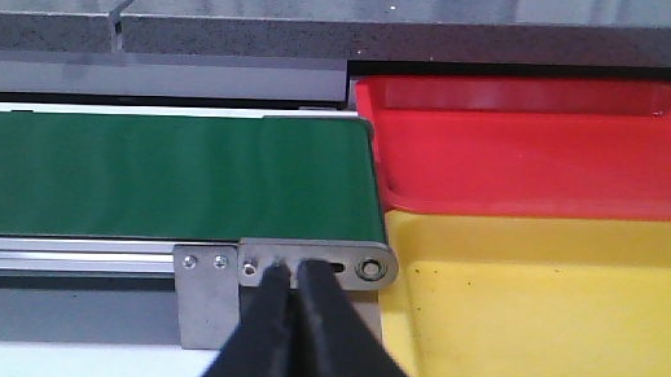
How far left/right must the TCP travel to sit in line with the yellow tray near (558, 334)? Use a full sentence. Measured left/right from the fingertips, the yellow tray sits 5.7 inches to the right.
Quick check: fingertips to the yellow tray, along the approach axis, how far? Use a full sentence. In the pointing direction, the distance still to close between the jaws and the yellow tray is 7.9 inches.
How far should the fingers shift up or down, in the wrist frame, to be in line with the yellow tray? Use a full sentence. In end-effector coordinates, the vertical delta from the gripper's pointing axis to the yellow tray is 6.2 inches down.
